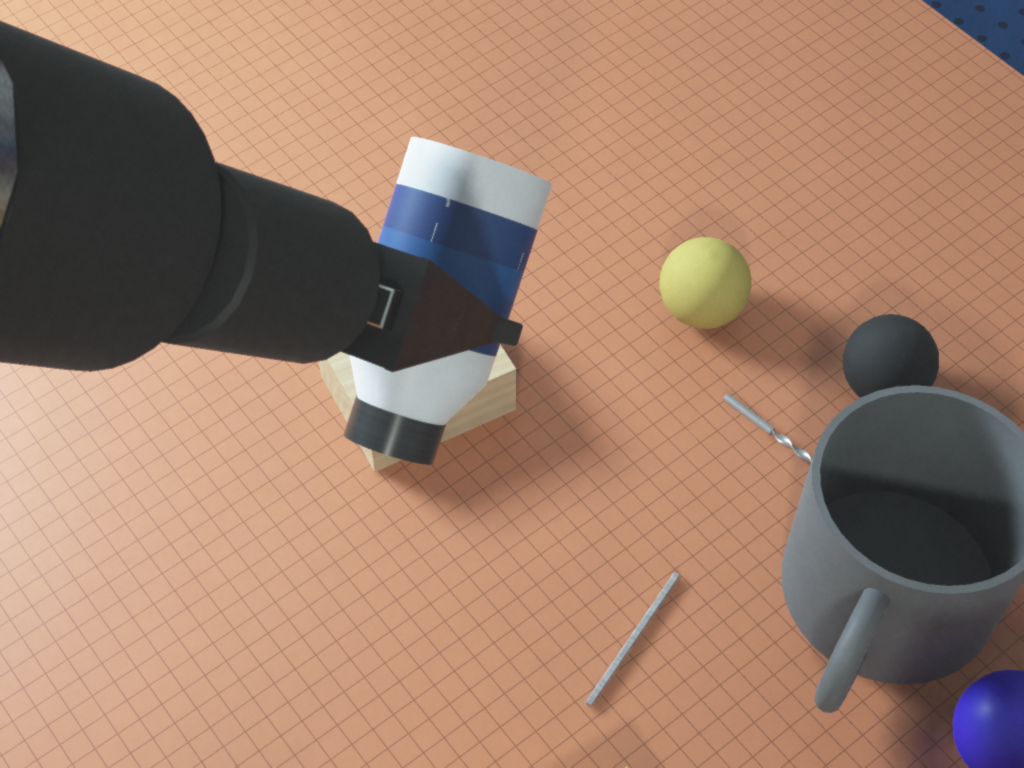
| point-to-point distance the ball at column 705, row 283–the mug at column 915, row 521 | 131 millimetres |
| the ball at column 705, row 283 z-depth | 662 millimetres |
| further back: pixel column 43, row 75 or the mug at column 915, row 521 | The mug at column 915, row 521 |
| pixel column 999, row 498 depth from viewpoint | 598 millimetres |
| pixel column 167, row 180 ↔ pixel column 43, row 75 distance | 35 millimetres |
